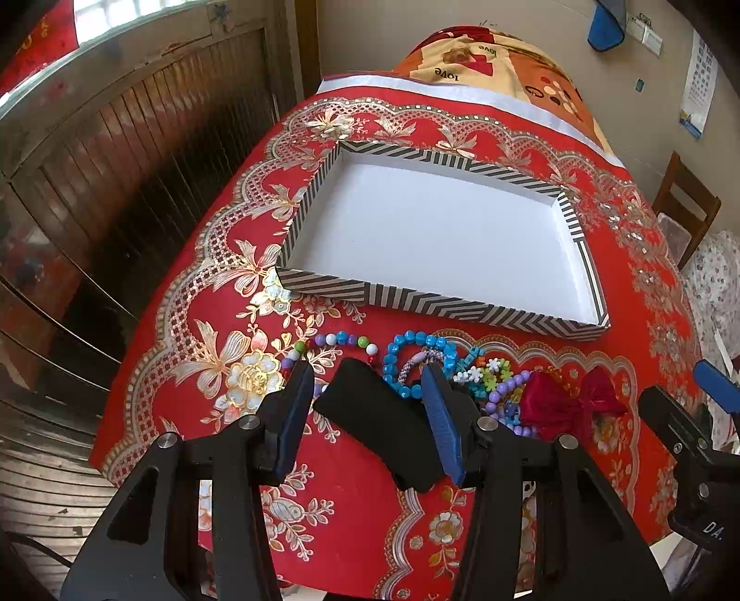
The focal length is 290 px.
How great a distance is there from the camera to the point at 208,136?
1.379 feet

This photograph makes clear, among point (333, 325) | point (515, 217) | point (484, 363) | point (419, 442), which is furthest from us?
point (515, 217)

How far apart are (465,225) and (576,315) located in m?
0.167

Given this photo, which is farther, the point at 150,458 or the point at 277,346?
the point at 277,346

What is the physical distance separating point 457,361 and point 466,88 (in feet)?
1.731

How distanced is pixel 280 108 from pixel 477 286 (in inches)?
28.29

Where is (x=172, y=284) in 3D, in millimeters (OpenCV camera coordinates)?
(-218, -22, 268)

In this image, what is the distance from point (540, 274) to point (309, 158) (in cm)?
35.0

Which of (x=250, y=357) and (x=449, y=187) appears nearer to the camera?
(x=250, y=357)

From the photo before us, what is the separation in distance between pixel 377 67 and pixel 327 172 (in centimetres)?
64.9

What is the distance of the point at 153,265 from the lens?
0.370m

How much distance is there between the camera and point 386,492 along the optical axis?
18.0 centimetres

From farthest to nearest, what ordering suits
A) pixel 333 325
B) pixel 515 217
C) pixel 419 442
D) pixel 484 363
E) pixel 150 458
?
pixel 515 217 → pixel 333 325 → pixel 484 363 → pixel 419 442 → pixel 150 458

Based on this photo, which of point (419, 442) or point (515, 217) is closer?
point (419, 442)

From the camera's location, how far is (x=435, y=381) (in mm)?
103

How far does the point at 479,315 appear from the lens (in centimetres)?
23.1

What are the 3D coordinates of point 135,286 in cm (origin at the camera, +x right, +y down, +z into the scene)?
(-35.6, -2.6, 33.4)

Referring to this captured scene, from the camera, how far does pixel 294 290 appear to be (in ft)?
0.833

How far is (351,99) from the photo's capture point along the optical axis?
43.4 cm

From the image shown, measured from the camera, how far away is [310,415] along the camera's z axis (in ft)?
0.688

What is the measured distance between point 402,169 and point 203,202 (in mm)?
381

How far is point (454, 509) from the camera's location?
17.1cm

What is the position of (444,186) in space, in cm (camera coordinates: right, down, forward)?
(10.4, -15.6, 34.7)
